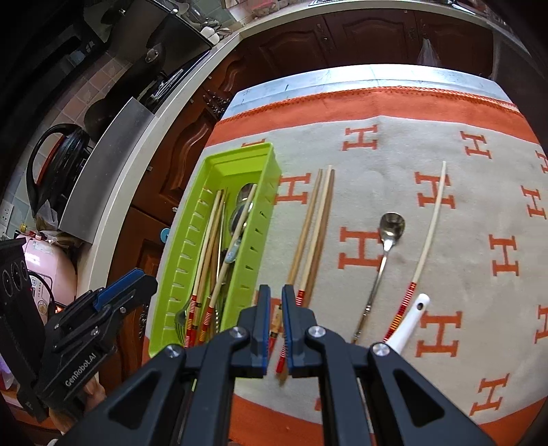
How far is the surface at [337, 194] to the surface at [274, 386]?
220mm

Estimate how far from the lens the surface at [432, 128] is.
194mm

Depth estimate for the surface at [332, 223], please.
217mm

